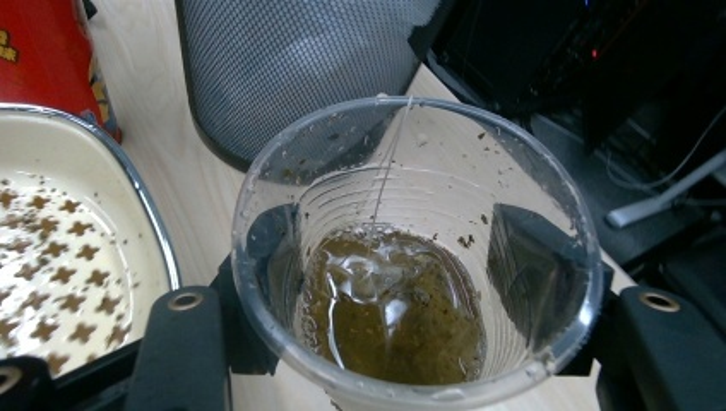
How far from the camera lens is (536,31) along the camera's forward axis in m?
1.472

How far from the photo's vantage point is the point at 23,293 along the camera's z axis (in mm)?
130

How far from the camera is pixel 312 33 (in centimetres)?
23.6

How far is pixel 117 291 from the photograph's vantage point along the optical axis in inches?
5.46

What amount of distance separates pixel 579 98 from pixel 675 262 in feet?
4.725

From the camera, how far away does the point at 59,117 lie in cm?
15.3

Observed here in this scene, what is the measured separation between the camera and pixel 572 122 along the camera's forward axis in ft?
6.365

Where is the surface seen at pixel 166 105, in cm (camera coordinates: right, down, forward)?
(-18.4, -9.4, 34.8)

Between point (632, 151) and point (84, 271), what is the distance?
2338 mm

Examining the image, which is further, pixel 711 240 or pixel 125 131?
pixel 711 240

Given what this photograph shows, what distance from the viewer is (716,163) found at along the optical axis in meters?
1.359

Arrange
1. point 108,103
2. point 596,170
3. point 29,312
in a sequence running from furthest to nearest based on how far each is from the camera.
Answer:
point 596,170 → point 108,103 → point 29,312

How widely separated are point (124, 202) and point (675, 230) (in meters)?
2.028

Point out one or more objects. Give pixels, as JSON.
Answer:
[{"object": "clear plastic cup", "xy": [411, 249]}]

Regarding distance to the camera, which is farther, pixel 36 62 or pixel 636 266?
pixel 636 266

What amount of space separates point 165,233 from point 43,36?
0.171 m

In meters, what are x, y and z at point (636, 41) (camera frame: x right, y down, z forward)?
(1.200, -0.715, 1.619)

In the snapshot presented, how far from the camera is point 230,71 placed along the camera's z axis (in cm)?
26.7
